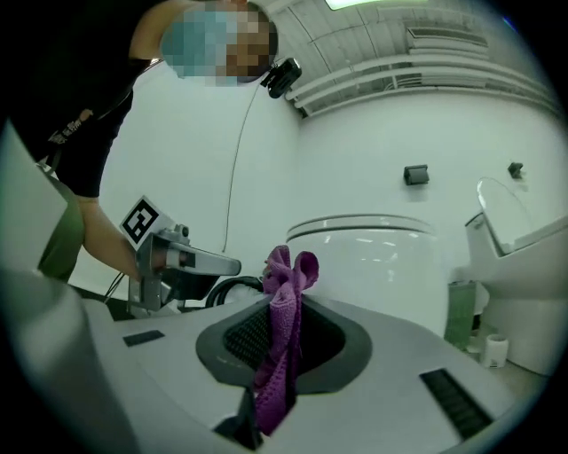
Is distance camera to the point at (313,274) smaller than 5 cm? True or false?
False
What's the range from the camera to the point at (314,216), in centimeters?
116.9 cm
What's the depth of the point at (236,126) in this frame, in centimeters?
82.2 cm
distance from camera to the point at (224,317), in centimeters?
6.4 cm
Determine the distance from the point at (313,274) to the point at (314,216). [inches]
43.2 in
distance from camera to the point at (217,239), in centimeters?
72.4 cm
